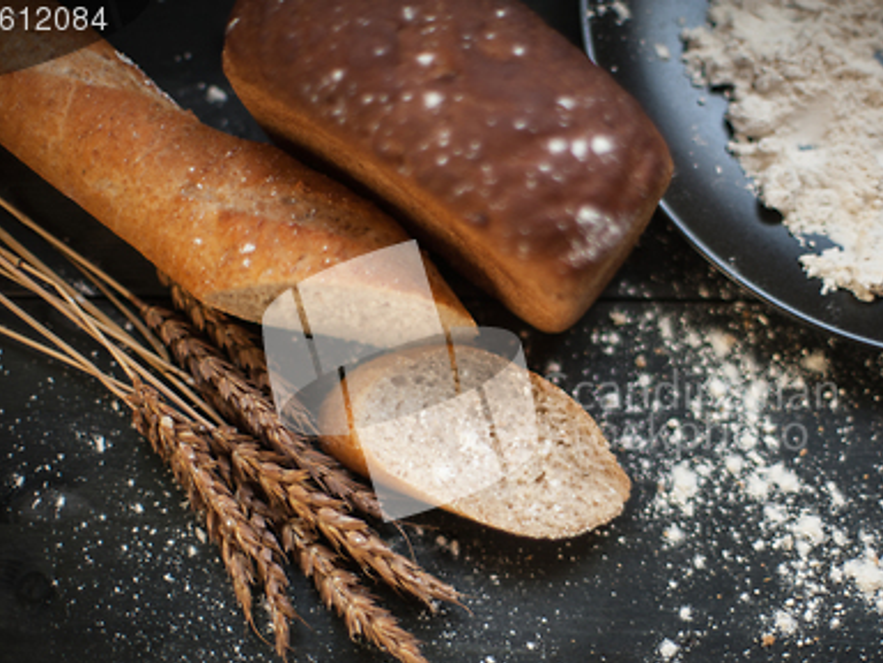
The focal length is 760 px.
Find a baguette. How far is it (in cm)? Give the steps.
Location: (465, 447)
Opposite edges: (329, 392), (628, 493)
Apparent size = √((628 − 329)² + (493 − 392)²) = 316 px
Actual size ≈ 11.5 cm
Depth = focal length × actual size / apparent size = 760 × 11.5 / 316 = 27.7 cm
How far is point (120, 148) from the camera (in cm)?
26.0
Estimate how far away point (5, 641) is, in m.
0.28
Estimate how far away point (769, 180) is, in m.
0.28
